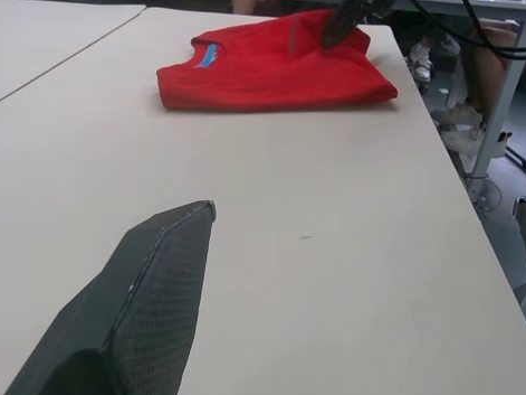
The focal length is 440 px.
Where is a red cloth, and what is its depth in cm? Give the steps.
Position in the image: (269, 65)
Opposite edges: (157, 73), (364, 55)
Size in pixels = sqrt((364 - 157)^2 + (73 - 55)^2) = 208 px
Real size ≈ 21.5 cm
Distance from the camera = focal length * real size / size in pixels = 440 * 21.5 / 208 = 45.5 cm
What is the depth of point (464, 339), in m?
0.20
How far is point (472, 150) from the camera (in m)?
1.36
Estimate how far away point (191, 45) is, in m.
0.57
